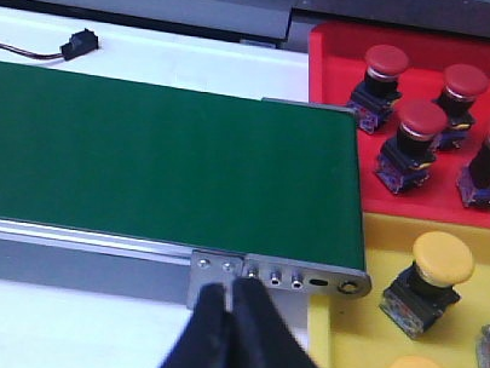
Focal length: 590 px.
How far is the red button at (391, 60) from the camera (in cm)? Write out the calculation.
True span ≈ 3.7 cm
Edge pixels: (365, 60), (408, 60)
Span in pixels = 408 - 365 = 43 px
Depth = focal length * true span / span in pixels = 590 * 3.7 / 43 = 50.8 cm
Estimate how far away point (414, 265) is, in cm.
39.1
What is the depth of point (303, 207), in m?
0.40
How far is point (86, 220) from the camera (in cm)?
37.8
